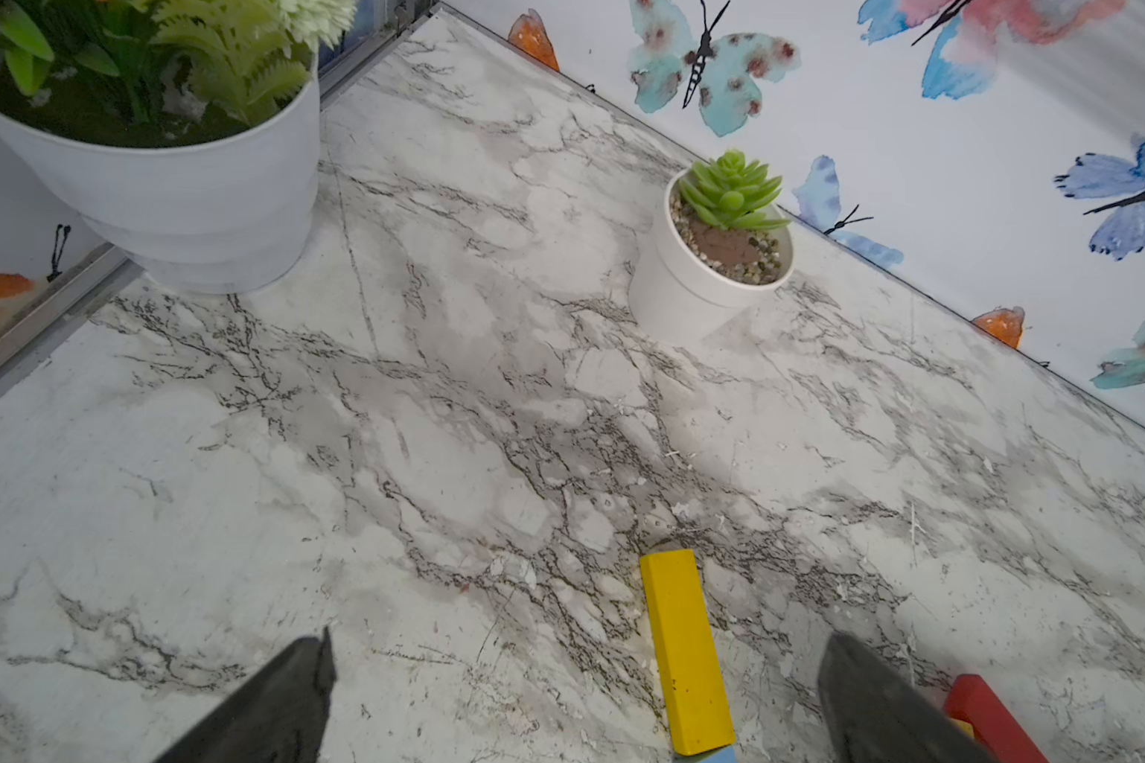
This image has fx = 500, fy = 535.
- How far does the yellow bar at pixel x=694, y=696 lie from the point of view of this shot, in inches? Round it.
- 10 inches.
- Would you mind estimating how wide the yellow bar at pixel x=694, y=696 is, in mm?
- 32 millimeters.
